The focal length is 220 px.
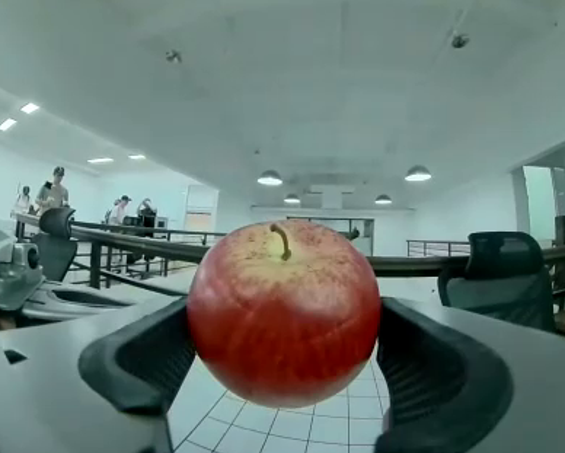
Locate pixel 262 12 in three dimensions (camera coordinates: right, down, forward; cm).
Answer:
(-24.5, -239.0, 178.0)

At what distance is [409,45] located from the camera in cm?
198.3

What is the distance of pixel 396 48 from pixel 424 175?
2.268 m

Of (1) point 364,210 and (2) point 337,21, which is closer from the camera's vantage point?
(2) point 337,21

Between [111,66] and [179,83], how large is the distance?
108.1 centimetres

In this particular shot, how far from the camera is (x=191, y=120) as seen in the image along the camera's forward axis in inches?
133.41

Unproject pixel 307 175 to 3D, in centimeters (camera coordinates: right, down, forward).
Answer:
(75.6, -150.1, 633.9)

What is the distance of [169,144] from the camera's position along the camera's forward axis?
336.4 cm

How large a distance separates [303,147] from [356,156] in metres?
1.362

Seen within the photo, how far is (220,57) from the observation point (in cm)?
243.7

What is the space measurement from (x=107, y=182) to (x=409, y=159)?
8.529 m

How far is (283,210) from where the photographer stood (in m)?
7.130

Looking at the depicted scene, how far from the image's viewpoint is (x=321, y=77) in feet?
9.186

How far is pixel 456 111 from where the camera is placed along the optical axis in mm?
2947

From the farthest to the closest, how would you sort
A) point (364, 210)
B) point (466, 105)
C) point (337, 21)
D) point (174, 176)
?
point (364, 210), point (174, 176), point (466, 105), point (337, 21)

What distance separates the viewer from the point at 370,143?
4426 mm

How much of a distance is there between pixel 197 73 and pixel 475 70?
4.195 m

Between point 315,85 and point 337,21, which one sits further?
point 315,85

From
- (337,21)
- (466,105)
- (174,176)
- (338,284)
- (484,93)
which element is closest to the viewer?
(338,284)

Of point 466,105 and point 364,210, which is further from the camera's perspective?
point 364,210

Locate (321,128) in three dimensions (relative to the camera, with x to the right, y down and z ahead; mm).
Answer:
(783, -1959, 4102)

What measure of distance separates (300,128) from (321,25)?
226.8cm

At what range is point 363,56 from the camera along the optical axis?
90.83 inches
